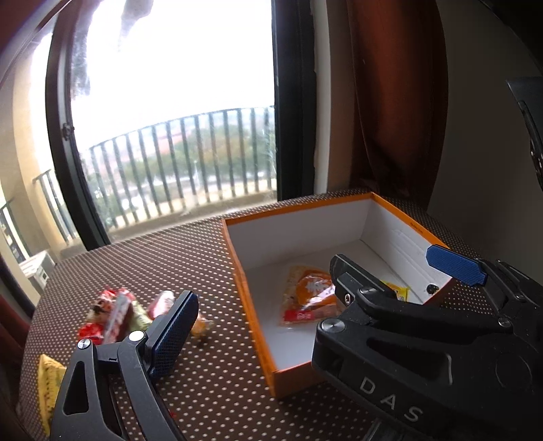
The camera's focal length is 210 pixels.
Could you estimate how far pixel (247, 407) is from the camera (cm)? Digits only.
18.1
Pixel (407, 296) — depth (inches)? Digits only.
11.9
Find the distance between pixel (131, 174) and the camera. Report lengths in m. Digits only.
0.516
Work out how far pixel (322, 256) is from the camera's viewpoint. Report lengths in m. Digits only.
0.386
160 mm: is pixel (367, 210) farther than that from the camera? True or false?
True
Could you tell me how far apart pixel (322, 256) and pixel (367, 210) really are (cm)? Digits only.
12.9
